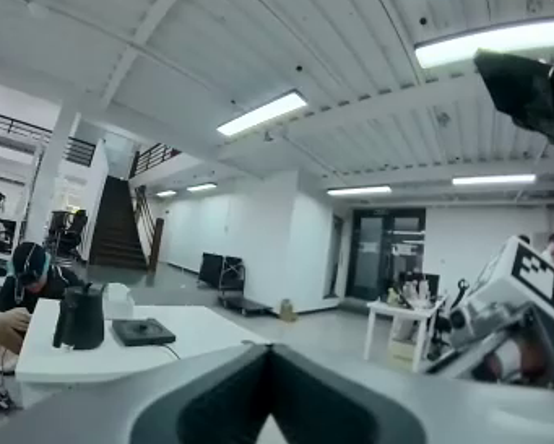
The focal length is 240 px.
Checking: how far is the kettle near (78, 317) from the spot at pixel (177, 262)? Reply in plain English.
Best guess: 6.37 m.
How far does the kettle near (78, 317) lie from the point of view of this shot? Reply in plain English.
Roughly 0.49 m.
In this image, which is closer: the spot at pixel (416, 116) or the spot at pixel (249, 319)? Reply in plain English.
The closer one is the spot at pixel (416, 116).
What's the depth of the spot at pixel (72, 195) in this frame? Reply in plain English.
It's about 6.21 m away.
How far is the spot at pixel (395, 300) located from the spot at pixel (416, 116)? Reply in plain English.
Roughly 2.08 m.
